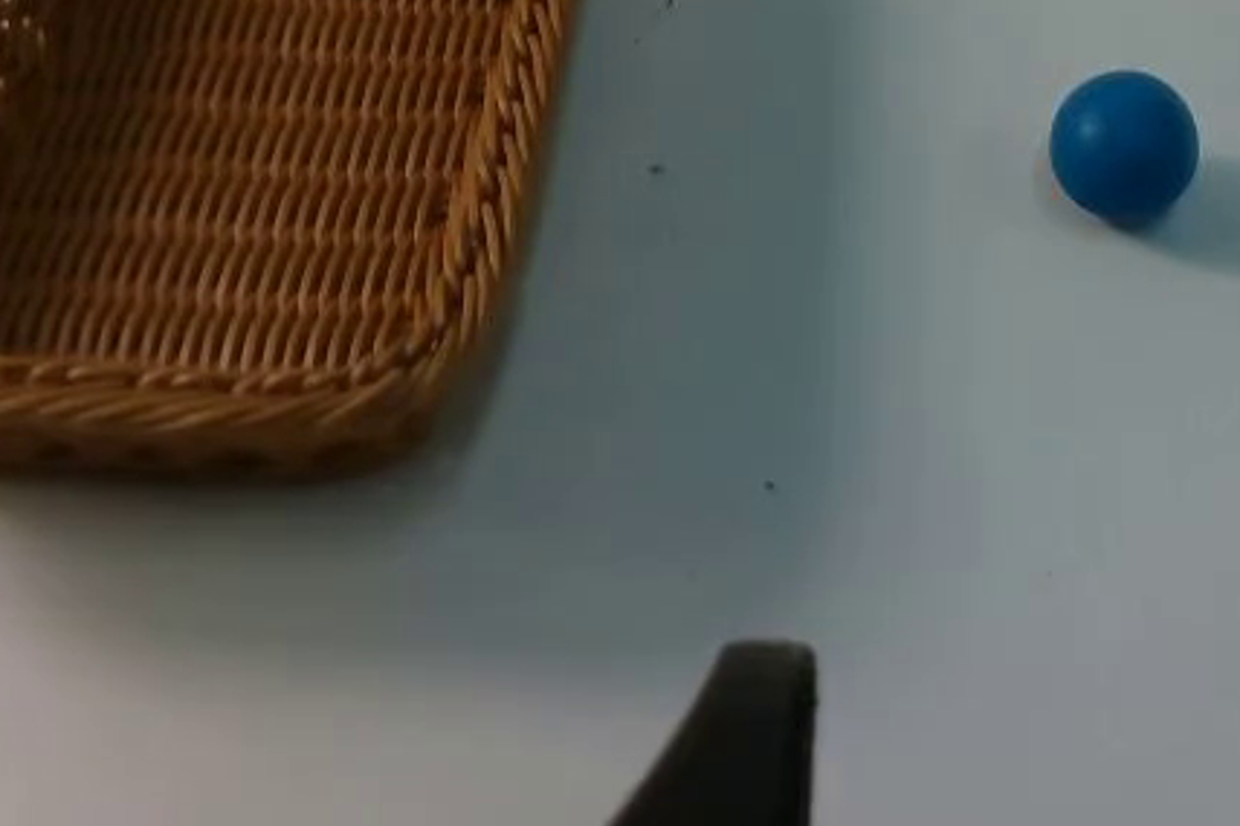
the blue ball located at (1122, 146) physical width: 0.04 meters
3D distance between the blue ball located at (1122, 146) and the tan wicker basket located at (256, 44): 0.26 meters
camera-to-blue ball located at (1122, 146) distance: 0.49 meters
